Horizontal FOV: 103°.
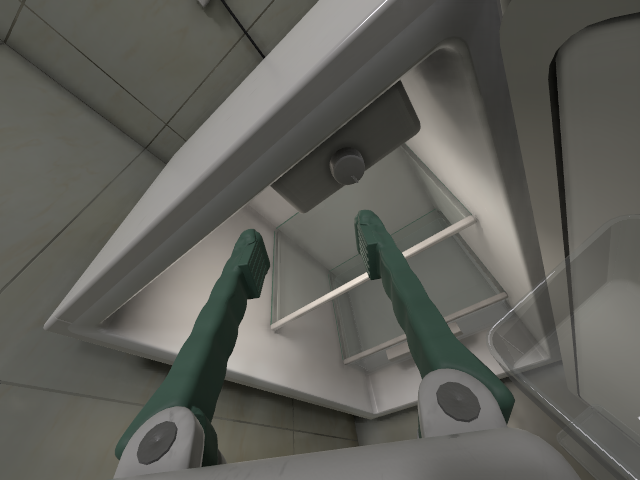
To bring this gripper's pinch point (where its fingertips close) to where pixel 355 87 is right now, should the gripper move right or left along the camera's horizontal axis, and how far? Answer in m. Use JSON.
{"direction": "right", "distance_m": 0.030}

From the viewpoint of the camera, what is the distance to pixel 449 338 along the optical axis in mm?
80

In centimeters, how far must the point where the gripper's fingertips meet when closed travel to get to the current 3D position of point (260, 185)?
7.1

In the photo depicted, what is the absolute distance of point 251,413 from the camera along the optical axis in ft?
1.82

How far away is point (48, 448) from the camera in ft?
1.03

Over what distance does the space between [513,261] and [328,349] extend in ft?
1.70

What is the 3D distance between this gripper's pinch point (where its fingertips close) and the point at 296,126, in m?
0.08

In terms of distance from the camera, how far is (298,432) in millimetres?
631

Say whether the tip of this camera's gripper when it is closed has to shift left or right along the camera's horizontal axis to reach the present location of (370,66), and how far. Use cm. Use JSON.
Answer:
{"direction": "right", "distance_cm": 3.9}

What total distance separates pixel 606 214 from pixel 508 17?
11.9 centimetres

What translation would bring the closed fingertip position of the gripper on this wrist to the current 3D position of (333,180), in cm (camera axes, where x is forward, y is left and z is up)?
(6.2, -1.9, 5.8)

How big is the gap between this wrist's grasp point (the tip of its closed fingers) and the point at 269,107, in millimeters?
99

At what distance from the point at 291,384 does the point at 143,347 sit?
0.987ft

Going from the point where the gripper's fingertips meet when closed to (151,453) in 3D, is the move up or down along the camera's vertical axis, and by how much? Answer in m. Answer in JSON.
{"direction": "down", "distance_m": 0.051}

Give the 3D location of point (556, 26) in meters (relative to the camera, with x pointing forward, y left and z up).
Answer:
(0.093, -0.087, 0.078)

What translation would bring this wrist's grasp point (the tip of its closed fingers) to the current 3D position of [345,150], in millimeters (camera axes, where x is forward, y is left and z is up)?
(37, -28, 77)

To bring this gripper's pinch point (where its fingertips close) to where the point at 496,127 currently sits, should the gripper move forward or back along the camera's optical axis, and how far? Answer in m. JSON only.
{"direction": "forward", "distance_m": 0.021}

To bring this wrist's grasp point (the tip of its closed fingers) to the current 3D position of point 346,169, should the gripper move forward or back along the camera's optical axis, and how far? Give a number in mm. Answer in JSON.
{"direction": "forward", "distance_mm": 39}

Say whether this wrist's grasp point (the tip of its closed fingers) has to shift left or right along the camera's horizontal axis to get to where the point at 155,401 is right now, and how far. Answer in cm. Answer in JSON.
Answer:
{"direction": "left", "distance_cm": 4.4}

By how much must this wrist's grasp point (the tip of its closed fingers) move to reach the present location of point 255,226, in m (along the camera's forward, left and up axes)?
(0.569, 0.184, 0.041)
